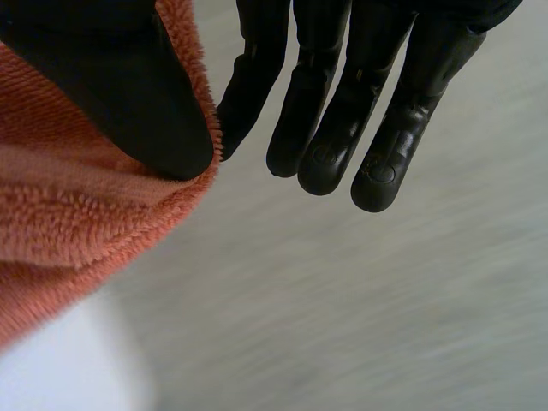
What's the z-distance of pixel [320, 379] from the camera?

59.2 cm

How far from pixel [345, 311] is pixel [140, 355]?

36.8 cm

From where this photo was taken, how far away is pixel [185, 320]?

58.5 cm

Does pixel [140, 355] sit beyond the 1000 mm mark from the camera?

no

